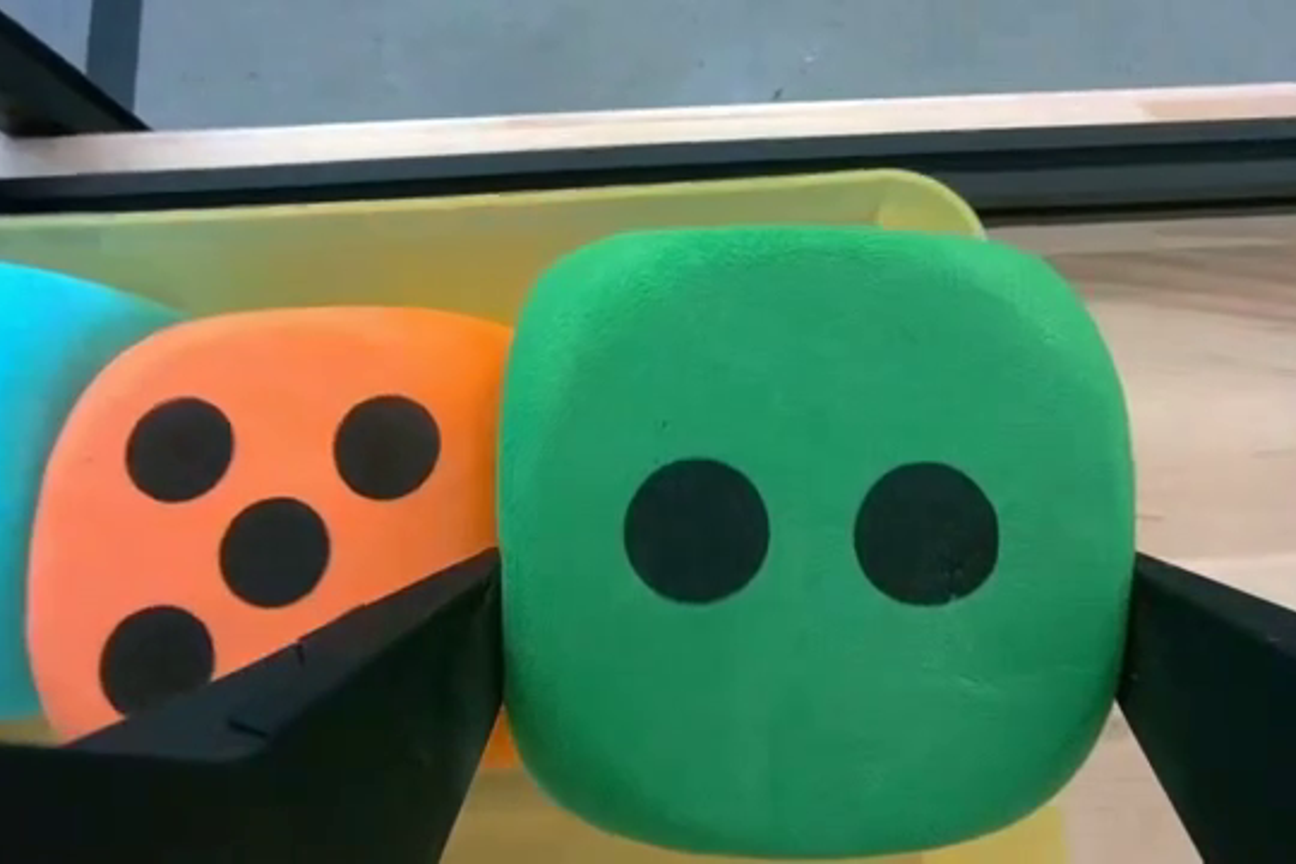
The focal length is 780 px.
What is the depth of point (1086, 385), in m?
0.094
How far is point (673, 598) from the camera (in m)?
0.092
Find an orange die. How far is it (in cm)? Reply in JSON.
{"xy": [265, 541], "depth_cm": 11.5}
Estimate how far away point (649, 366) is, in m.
0.093
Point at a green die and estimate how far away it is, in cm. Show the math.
Position in the image: (817, 541)
Opposite edges: (502, 542), (1131, 542)
Size in the image = 1131 - 502 = 629 px
True size ≈ 7.6 cm
Depth = focal length × true size / size in the image = 780 × 7.6 / 629 = 9.4 cm
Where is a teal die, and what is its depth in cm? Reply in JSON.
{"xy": [20, 457], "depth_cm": 12.1}
